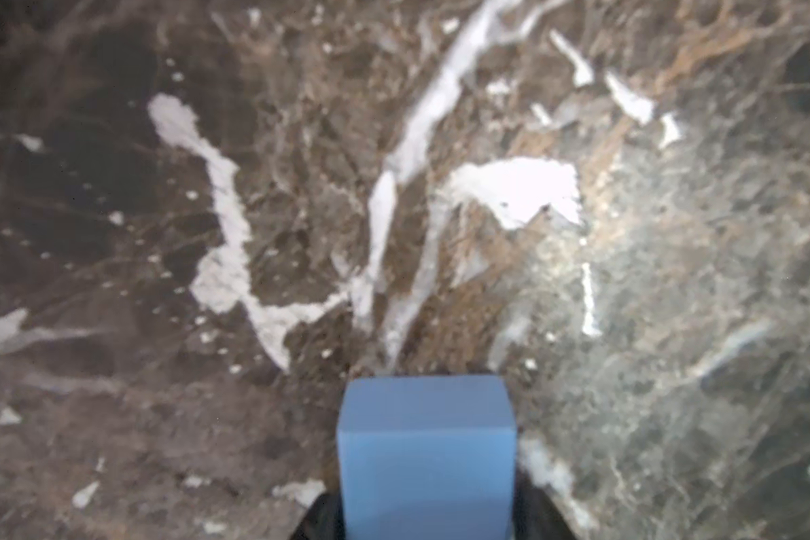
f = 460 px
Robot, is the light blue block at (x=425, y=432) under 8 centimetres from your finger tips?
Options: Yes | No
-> Yes
